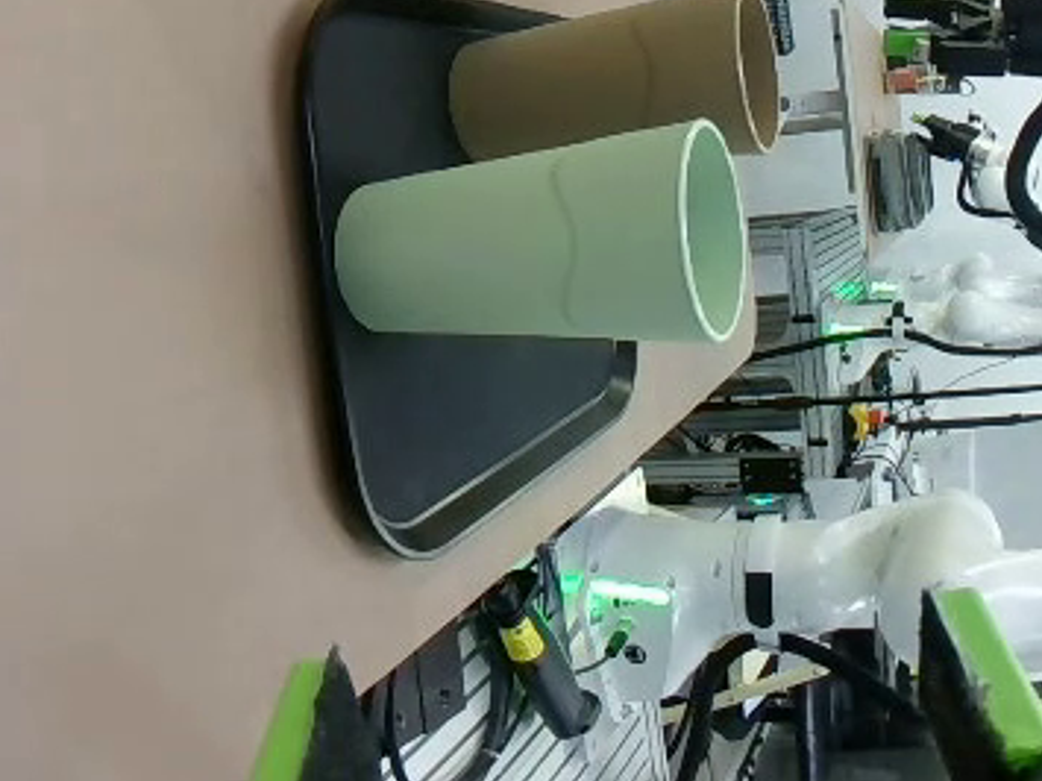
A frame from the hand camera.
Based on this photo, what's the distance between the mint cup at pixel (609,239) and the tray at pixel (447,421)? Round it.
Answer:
My estimate is 18 cm.
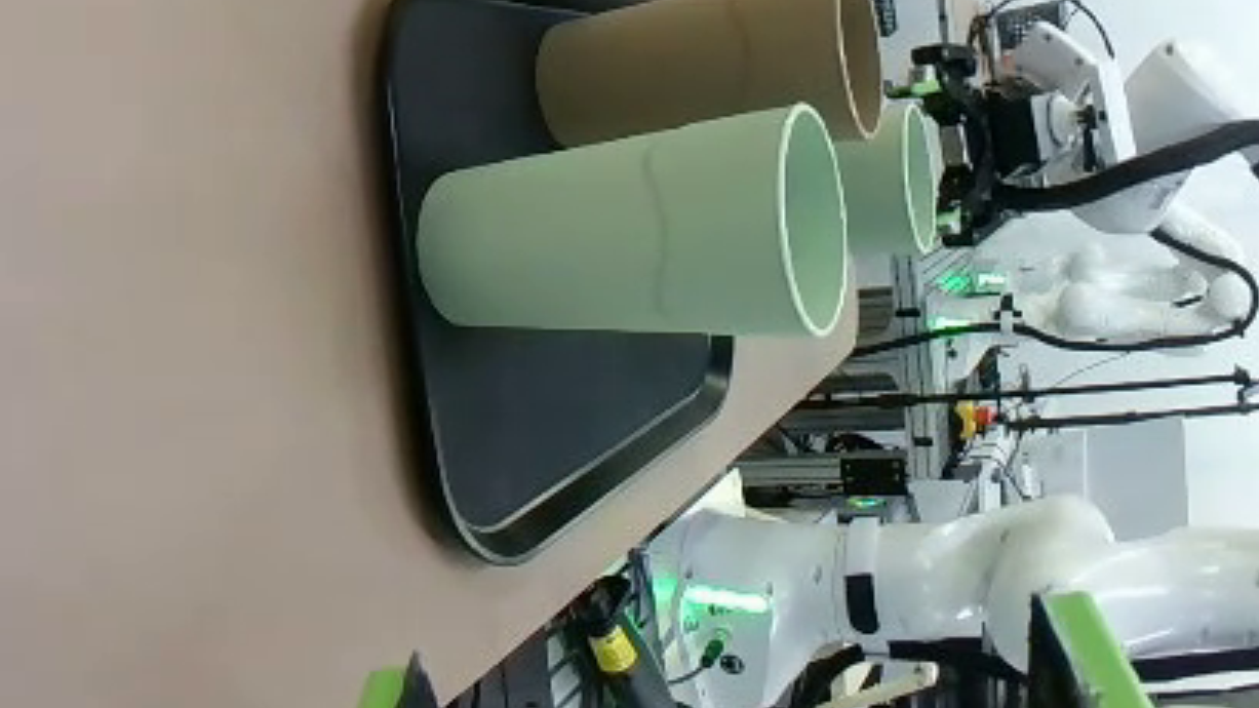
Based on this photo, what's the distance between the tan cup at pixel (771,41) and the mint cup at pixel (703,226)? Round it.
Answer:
My estimate is 13 cm.
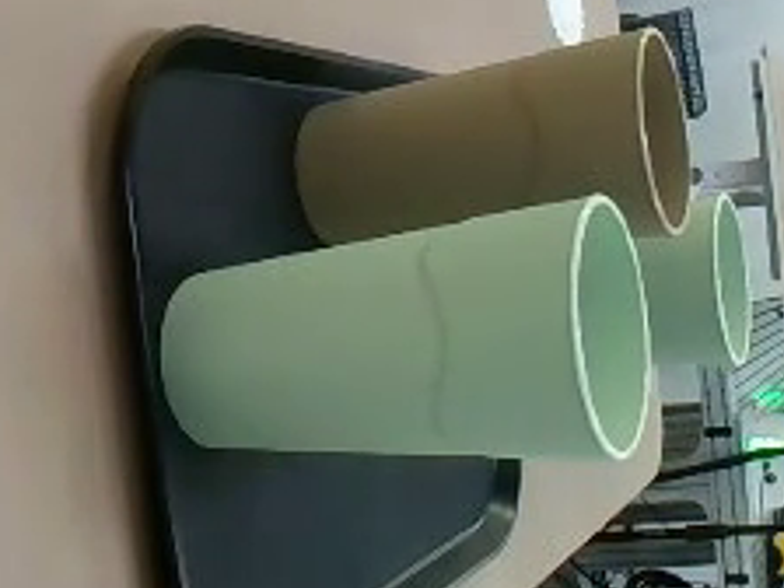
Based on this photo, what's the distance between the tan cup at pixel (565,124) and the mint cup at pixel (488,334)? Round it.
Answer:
My estimate is 13 cm.
